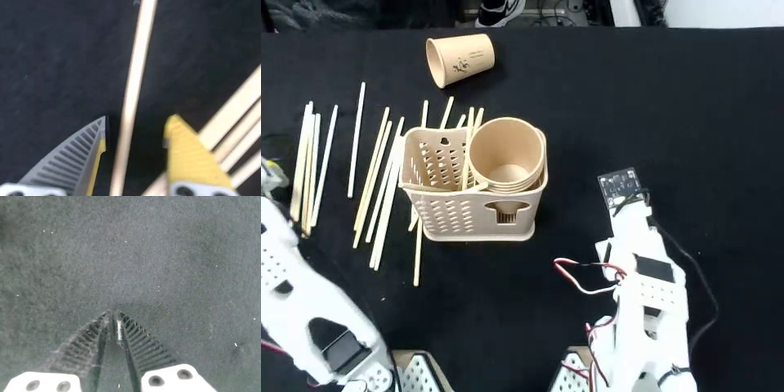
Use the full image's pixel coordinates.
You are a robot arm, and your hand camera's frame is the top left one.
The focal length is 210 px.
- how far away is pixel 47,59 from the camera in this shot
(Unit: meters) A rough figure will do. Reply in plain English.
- The camera sees pixel 47,59 at a depth of 0.13m.
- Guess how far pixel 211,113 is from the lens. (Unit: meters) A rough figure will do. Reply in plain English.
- The picture puts pixel 211,113 at a depth of 0.14m.
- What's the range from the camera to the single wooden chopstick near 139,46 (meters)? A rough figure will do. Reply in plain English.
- The single wooden chopstick near 139,46 appears at a camera distance of 0.13m.
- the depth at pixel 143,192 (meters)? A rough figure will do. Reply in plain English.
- The picture puts pixel 143,192 at a depth of 0.15m.
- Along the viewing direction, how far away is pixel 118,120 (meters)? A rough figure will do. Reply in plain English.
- Along the camera's viewing axis, pixel 118,120 is 0.14m out.
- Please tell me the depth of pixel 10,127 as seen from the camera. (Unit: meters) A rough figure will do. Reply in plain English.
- The camera sees pixel 10,127 at a depth of 0.14m.
